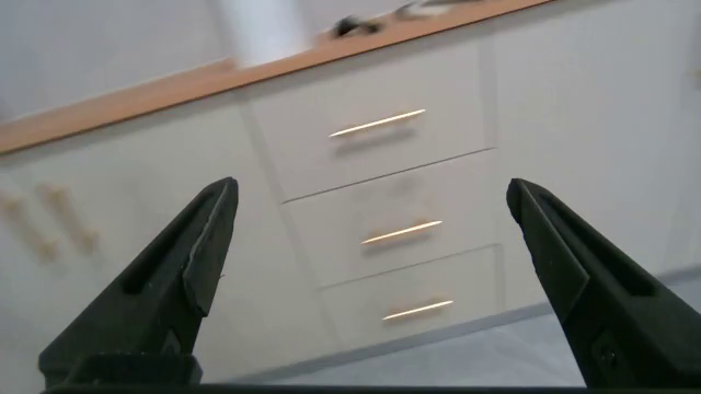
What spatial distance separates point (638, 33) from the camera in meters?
0.630

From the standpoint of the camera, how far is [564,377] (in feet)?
2.649

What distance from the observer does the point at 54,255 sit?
698 millimetres

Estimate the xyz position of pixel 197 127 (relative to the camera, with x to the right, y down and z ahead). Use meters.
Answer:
(-0.257, -0.118, 0.608)

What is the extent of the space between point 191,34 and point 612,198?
121.0 centimetres

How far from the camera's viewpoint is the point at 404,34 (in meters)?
0.576

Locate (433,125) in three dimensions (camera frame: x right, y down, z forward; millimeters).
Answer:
(157, -132, 665)

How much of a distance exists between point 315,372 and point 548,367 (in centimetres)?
57.0

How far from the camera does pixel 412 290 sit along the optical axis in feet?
2.826

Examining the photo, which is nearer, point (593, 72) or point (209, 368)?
point (593, 72)

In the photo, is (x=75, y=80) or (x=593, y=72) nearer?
(x=593, y=72)

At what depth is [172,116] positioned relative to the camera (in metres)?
0.594

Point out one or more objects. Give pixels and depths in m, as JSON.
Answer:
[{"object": "drawers", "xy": [378, 124], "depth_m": 0.637}, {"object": "canister", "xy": [263, 31], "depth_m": 0.559}]

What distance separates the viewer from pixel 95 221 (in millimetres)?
673

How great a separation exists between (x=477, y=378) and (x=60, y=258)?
0.936m

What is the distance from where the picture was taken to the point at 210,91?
576 millimetres

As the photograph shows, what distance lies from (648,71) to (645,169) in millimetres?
224
